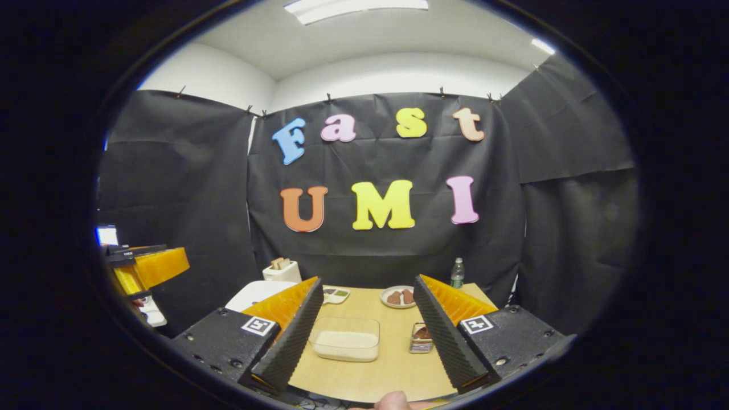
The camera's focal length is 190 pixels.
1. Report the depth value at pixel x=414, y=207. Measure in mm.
1025 mm
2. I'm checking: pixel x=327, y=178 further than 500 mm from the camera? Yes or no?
yes
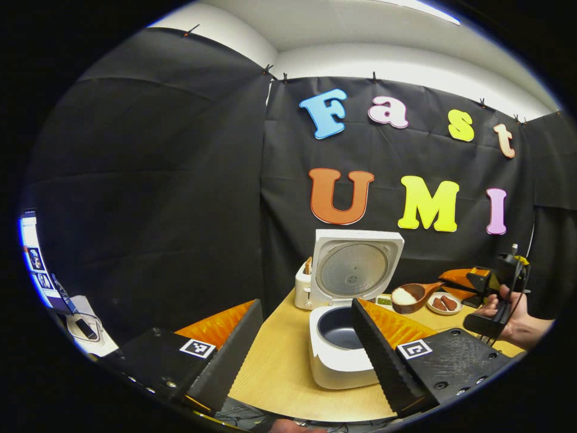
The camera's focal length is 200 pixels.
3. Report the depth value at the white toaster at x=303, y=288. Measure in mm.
635 mm
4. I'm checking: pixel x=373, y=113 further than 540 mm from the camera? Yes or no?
yes
